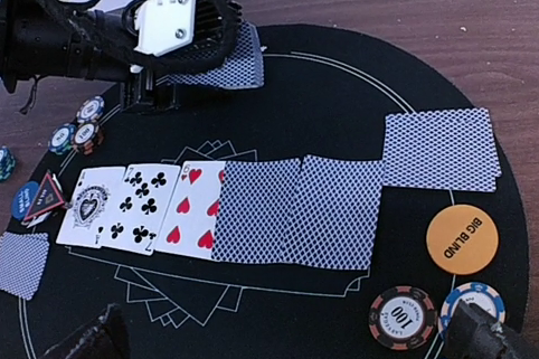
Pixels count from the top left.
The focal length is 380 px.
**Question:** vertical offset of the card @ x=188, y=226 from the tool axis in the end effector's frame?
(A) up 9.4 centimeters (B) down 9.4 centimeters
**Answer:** B

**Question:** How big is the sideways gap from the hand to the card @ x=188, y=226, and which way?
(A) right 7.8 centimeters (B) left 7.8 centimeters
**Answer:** B

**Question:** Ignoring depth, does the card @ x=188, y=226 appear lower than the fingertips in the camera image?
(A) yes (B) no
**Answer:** B

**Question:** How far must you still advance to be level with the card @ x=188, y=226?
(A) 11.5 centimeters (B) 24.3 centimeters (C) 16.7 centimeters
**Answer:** C

